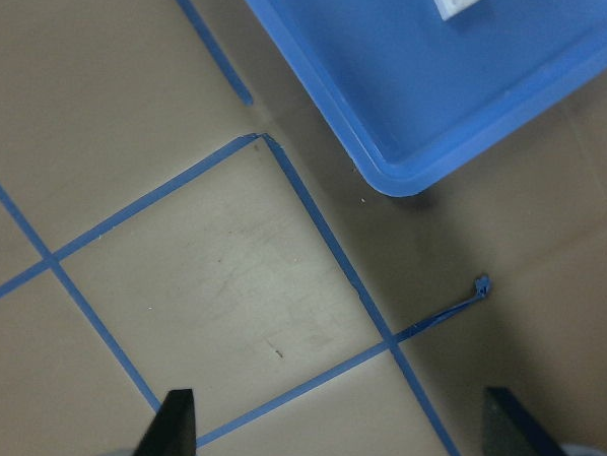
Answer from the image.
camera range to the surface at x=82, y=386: 48 centimetres.
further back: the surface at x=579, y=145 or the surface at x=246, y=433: The surface at x=246, y=433.
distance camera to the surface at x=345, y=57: 41 centimetres.
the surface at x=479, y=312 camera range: 46 centimetres.
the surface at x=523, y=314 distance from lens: 46 centimetres.
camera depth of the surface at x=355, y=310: 46 centimetres.
